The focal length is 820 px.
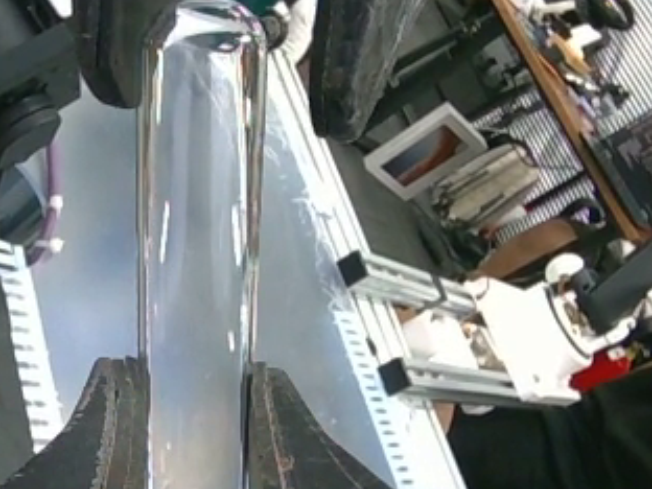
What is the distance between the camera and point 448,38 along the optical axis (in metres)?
3.874

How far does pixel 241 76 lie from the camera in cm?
14.3

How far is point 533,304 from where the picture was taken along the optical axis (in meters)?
0.995

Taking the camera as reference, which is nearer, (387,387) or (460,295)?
(387,387)

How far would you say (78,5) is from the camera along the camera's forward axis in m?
0.113

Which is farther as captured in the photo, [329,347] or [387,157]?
[387,157]

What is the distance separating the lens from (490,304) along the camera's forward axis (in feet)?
3.287

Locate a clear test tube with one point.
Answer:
(201, 274)

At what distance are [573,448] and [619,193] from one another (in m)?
1.608

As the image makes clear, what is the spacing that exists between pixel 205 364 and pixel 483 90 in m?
4.130

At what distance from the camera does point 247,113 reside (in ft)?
0.472

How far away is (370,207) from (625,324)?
2.412 meters

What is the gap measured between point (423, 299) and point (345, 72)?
796 millimetres

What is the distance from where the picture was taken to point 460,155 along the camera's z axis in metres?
3.586

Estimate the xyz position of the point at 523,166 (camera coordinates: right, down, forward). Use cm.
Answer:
(92.8, -37.1, 408.7)

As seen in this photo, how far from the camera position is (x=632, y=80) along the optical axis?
13.593 feet

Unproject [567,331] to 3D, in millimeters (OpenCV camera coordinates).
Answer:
(272, 100, 976)

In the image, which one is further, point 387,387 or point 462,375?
point 462,375
